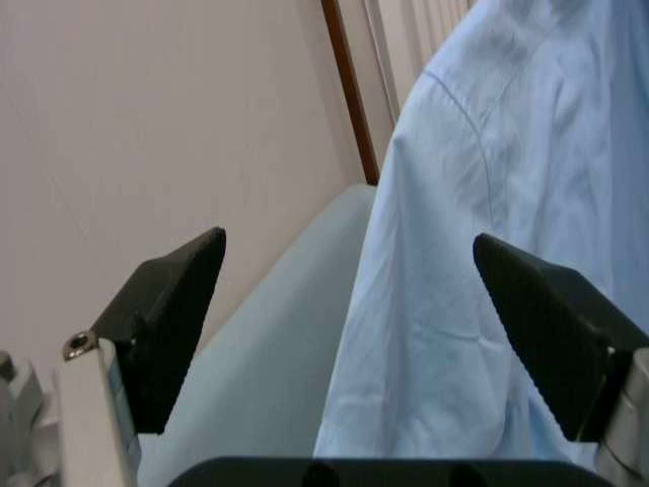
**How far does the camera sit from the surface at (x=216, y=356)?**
~60.2 centimeters

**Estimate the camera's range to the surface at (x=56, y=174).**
~47.8 centimeters

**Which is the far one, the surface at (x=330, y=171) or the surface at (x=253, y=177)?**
the surface at (x=330, y=171)

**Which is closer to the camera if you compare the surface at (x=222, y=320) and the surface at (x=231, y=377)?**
the surface at (x=231, y=377)

